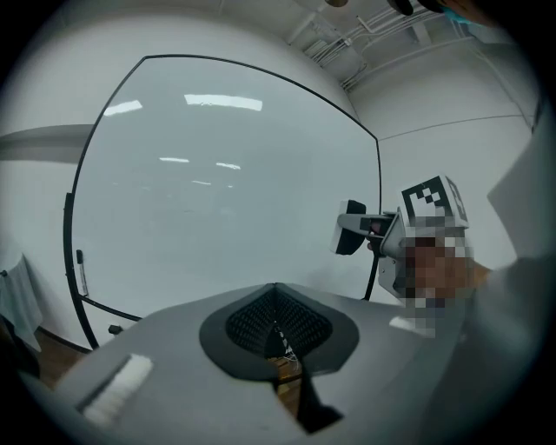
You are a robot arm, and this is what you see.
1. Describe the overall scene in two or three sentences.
A wide fisheye view shows a room with pale walls and exposed pipes or ducts along the ceiling. A large, mostly blank board with a dark frame stands in the middle, reflecting the ceiling lights. On the right, a pixelated hand is by a gripping device with a patterned cube on it, and grey and black gripper parts fill the bottom.
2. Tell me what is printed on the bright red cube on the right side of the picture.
The cube isn't red; it's white with a black-and-white square marker pattern on it.
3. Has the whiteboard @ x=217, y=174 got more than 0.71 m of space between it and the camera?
No
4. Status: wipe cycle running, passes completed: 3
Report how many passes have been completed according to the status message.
3 passes
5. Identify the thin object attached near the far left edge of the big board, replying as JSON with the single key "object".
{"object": "marker"}
